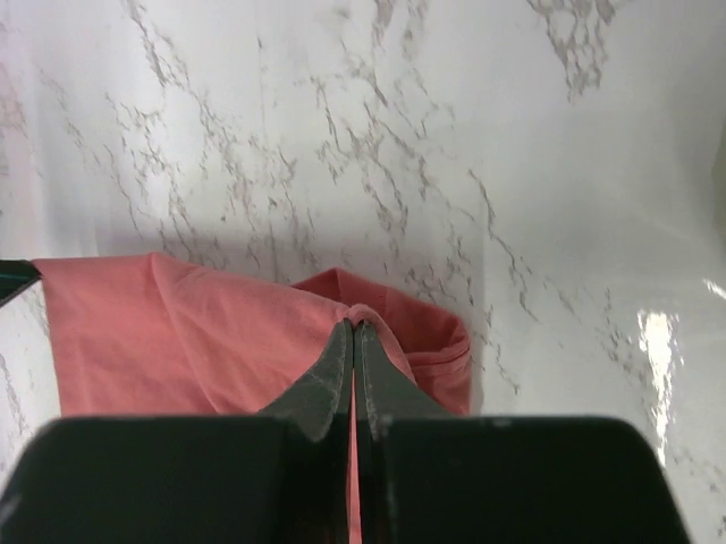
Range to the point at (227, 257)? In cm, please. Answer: 26.1 centimetres.
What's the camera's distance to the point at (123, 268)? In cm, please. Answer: 26.5 centimetres.
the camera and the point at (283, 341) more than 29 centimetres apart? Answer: No.
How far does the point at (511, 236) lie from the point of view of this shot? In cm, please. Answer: 18.5 centimetres.
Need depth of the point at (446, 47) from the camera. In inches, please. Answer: 7.3 inches.
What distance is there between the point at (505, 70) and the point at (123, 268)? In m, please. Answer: 0.233 metres.
